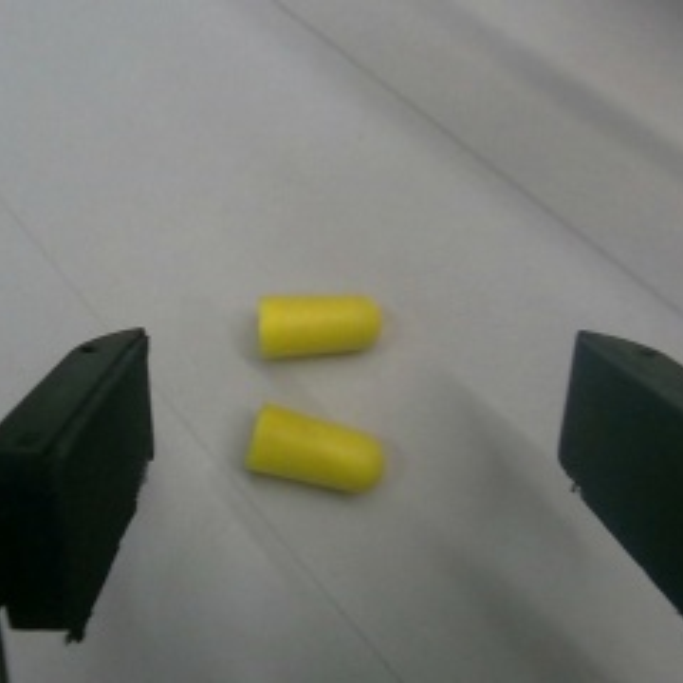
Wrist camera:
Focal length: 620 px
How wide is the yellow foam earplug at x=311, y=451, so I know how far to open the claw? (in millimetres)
11 millimetres
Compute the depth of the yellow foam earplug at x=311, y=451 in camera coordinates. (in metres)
0.110 metres
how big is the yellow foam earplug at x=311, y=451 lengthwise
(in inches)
0.9 inches
